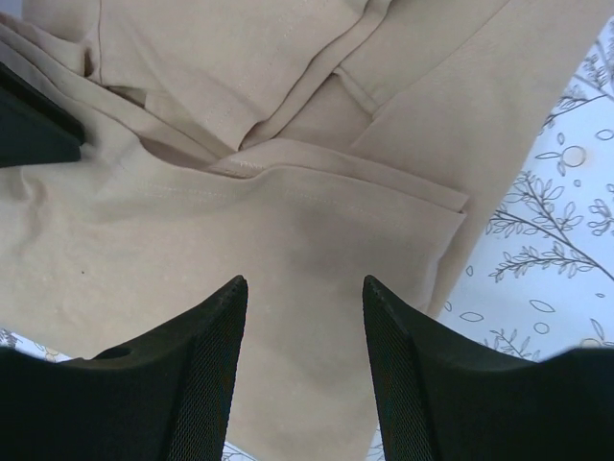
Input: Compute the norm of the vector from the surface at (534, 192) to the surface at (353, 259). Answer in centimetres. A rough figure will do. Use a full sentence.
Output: Measured point to point, the surface at (534, 192) and the surface at (353, 259) are 9 centimetres apart.
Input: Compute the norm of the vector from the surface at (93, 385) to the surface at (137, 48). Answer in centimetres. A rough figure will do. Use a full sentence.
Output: Measured point to point, the surface at (93, 385) and the surface at (137, 48) are 20 centimetres apart.
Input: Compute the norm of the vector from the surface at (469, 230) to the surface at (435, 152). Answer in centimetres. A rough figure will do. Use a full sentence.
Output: Measured point to point, the surface at (469, 230) and the surface at (435, 152) are 4 centimetres apart.
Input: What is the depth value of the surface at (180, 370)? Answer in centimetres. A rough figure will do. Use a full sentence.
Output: Looking through the camera, the surface at (180, 370) is about 7 centimetres away.
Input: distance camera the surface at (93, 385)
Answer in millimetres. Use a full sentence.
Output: The surface at (93, 385) lies at roughly 46 millimetres from the camera.
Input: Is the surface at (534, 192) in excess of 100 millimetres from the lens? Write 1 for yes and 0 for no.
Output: 1
